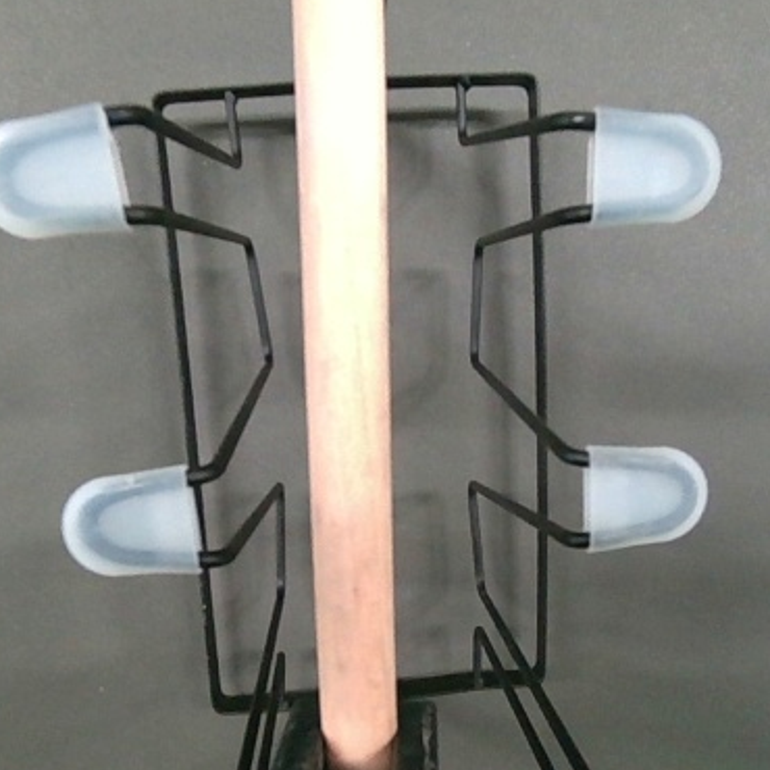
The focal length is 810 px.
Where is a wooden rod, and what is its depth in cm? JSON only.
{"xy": [338, 3], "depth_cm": 11.4}
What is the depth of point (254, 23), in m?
0.289
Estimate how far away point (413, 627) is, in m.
0.340
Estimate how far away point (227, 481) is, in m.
0.321
